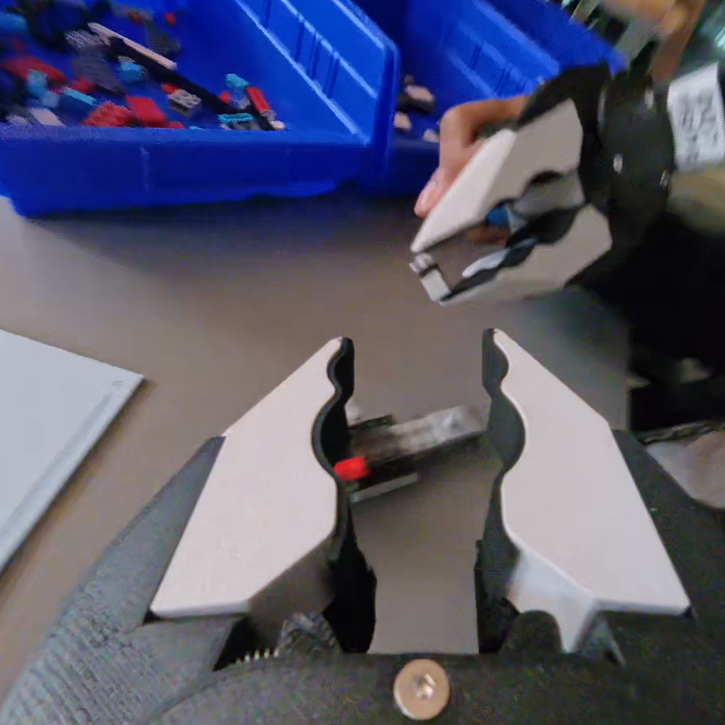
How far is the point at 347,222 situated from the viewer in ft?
1.111

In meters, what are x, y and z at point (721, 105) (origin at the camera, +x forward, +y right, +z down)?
(0.189, 0.163, -0.115)

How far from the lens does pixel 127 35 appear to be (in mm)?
403

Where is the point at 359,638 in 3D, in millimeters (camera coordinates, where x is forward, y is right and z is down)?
(170, 0, 108)

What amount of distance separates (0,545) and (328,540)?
0.489ft

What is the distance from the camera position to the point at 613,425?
284 mm

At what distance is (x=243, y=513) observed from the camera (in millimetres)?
78

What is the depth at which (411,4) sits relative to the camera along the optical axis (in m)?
0.523

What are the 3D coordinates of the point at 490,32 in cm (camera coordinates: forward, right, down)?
(44.6, 13.0, -32.1)

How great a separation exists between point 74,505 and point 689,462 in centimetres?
32.2

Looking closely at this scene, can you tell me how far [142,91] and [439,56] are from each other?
1.033 ft

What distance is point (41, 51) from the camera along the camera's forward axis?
1.151 feet

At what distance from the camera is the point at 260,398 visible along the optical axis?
226mm

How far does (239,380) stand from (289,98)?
0.248m

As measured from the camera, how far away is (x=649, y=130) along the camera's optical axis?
0.701 ft

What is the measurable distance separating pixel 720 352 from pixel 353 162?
32.6 centimetres

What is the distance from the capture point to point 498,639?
180mm

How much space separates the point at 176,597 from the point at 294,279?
0.235m
